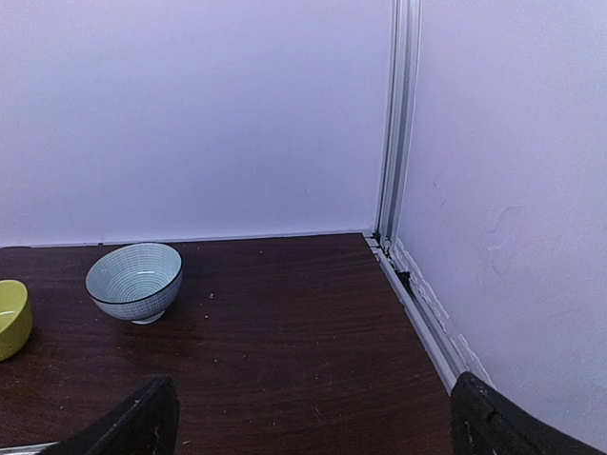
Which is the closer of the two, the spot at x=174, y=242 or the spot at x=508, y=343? The spot at x=508, y=343
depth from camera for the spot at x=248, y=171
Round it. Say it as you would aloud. Forty-seven centimetres
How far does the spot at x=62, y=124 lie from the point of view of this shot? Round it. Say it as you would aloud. Thirty-nine centimetres
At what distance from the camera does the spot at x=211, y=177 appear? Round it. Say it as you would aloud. Forty-six centimetres
